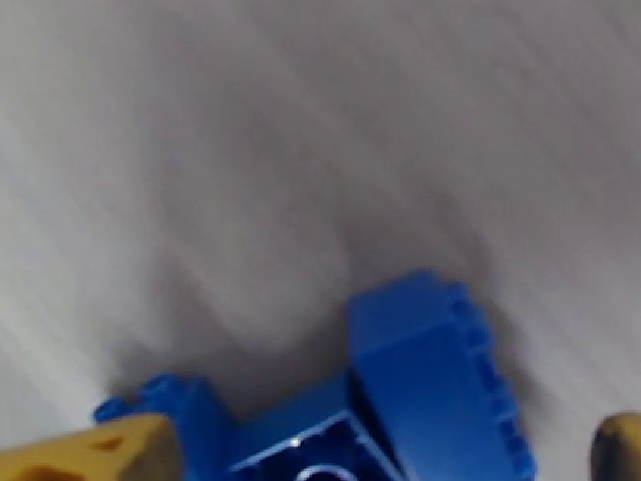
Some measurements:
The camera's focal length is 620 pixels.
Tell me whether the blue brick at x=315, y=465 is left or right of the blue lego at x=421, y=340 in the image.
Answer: left
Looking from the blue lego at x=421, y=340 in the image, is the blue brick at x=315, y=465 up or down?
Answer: down
